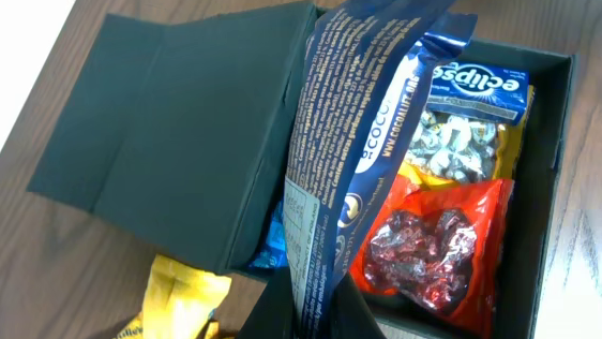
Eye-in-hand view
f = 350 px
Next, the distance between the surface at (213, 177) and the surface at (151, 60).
Around 18.0 centimetres.
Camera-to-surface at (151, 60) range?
That's 35.1 centimetres.
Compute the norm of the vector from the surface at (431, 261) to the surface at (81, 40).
About 40.6 centimetres apart.
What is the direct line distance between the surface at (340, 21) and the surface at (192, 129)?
It's about 22.6 centimetres.
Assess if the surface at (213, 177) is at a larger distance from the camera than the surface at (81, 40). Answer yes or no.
no
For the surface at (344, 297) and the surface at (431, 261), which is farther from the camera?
The farther one is the surface at (431, 261).
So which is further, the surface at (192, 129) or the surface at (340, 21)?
The surface at (192, 129), I'd say.
